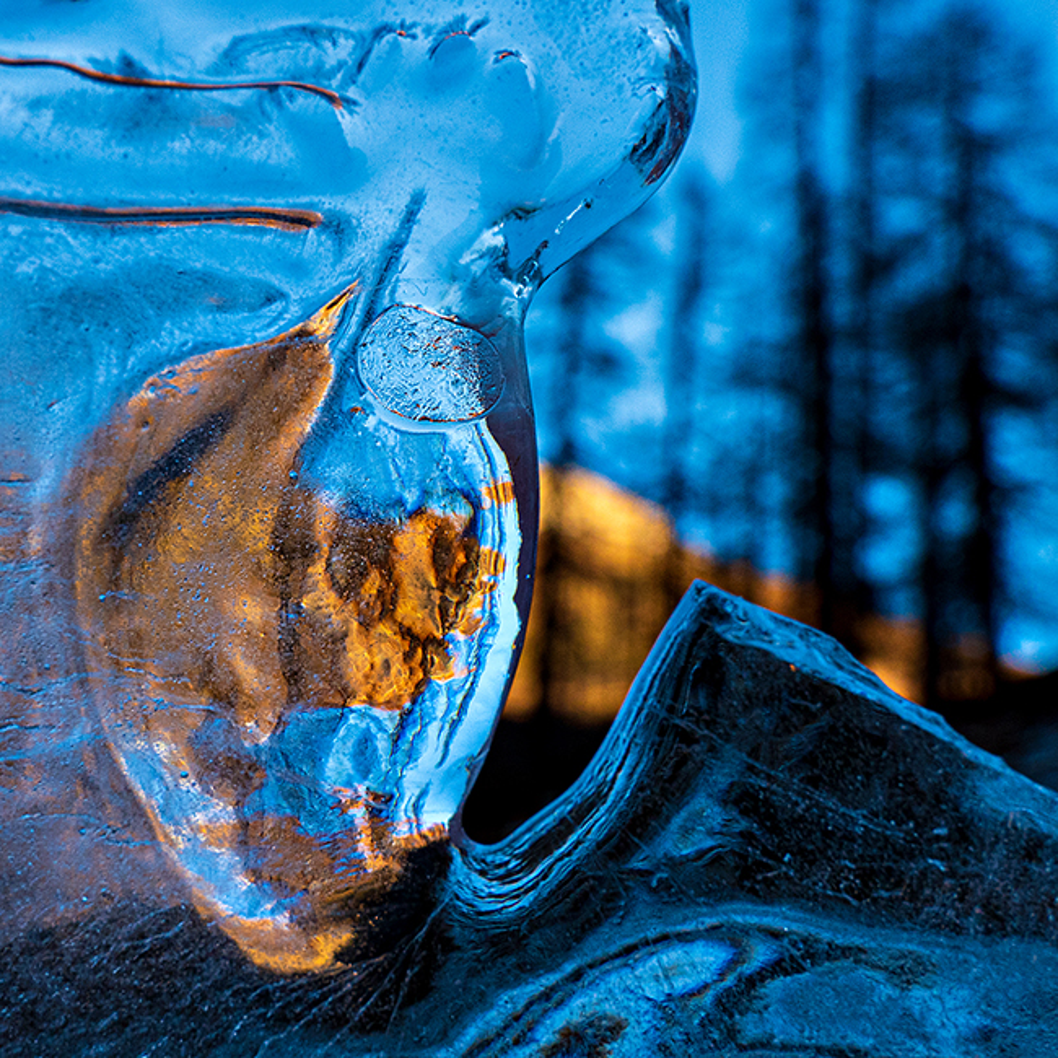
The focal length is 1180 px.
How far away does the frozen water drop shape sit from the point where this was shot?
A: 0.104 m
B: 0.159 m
B

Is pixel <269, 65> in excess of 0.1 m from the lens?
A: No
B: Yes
B

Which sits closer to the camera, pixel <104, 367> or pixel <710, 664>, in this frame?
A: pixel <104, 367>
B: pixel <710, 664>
A

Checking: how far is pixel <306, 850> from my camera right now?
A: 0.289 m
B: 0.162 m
B

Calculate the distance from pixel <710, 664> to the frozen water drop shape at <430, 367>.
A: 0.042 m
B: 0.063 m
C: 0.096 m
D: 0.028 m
B

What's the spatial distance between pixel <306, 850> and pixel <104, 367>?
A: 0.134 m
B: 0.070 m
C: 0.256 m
B

